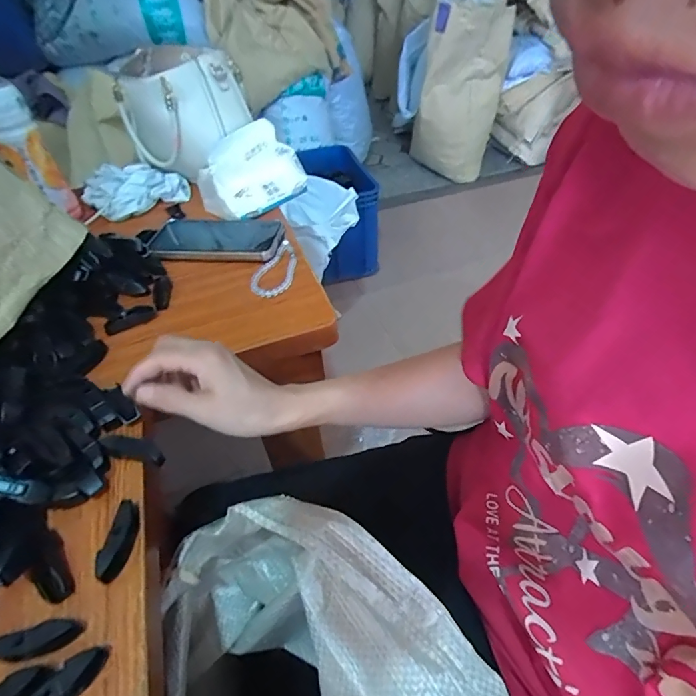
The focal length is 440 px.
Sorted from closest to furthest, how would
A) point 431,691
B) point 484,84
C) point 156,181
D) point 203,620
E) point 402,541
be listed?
point 431,691
point 203,620
point 402,541
point 156,181
point 484,84

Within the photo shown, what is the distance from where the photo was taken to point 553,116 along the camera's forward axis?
1850 millimetres

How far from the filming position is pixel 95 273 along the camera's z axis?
1.601ft

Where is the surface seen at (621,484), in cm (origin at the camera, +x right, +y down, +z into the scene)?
(12.6, 6.3, 20.3)

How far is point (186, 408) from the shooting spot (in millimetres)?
323

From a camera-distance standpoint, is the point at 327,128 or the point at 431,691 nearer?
the point at 431,691

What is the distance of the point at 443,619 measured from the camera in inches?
11.40

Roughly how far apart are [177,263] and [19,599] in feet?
1.239

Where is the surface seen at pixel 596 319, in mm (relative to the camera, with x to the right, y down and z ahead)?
(110, -13, 195)

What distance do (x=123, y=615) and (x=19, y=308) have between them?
0.279 m

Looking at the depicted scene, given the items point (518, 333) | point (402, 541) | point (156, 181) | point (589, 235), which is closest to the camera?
point (589, 235)

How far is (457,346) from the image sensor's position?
1.300ft

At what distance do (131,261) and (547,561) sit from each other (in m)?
0.518

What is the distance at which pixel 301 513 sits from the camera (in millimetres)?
330

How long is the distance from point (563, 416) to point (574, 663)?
149 mm

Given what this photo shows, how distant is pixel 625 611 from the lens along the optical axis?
0.239 metres

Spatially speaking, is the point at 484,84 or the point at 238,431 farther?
the point at 484,84

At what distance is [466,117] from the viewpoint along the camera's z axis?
178.7 centimetres

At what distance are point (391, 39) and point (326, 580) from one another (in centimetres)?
282.8

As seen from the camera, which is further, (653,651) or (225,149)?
(225,149)

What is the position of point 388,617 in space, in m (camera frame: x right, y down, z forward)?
(0.027, 0.179, 0.292)

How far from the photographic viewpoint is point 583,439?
0.690 feet

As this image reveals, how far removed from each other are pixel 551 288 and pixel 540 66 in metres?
1.973
